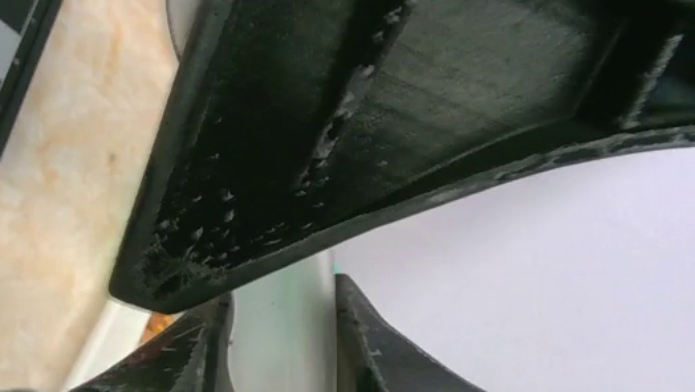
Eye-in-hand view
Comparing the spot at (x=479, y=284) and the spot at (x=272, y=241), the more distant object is the spot at (x=479, y=284).
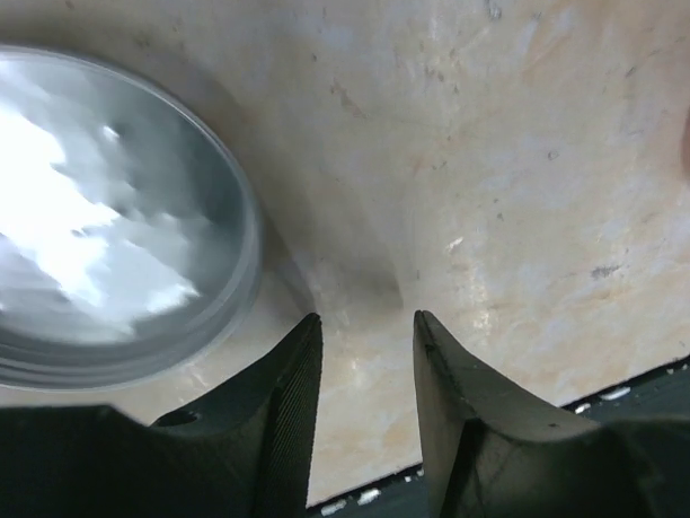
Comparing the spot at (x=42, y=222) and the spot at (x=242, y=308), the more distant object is the spot at (x=242, y=308).
